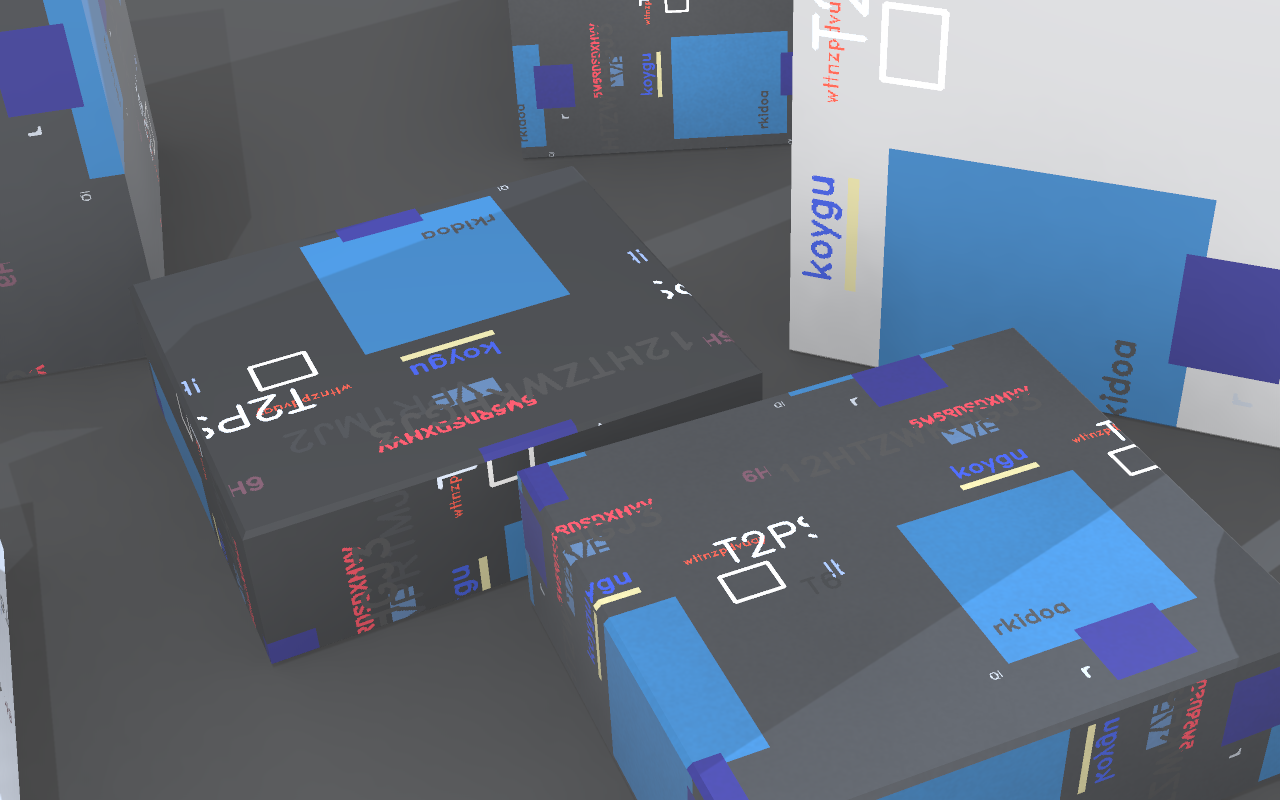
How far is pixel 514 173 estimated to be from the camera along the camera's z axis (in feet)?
1.252

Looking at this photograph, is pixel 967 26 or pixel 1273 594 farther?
pixel 967 26

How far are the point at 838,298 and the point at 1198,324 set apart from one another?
61 millimetres

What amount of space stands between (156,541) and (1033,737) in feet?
0.488

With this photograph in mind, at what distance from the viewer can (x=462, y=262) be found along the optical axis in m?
0.306

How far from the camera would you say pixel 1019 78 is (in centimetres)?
27.6

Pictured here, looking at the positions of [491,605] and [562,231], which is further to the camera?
[562,231]

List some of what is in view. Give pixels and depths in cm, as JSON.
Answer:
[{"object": "box", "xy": [417, 393], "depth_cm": 27.6}]

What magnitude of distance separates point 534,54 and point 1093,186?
13.4 cm

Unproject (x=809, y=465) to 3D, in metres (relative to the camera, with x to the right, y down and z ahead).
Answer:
(0.024, 0.009, 0.256)

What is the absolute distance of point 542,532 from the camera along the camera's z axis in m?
0.253

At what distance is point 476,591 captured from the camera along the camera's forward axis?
277 mm

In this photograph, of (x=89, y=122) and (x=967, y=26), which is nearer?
(x=967, y=26)

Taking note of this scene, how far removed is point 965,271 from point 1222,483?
0.178 ft

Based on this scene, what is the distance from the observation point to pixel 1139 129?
0.274 meters

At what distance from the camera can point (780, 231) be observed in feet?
1.176

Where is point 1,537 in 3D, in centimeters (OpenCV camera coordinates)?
(-10.5, 2.3, 29.3)

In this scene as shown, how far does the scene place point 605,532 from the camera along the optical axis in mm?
246
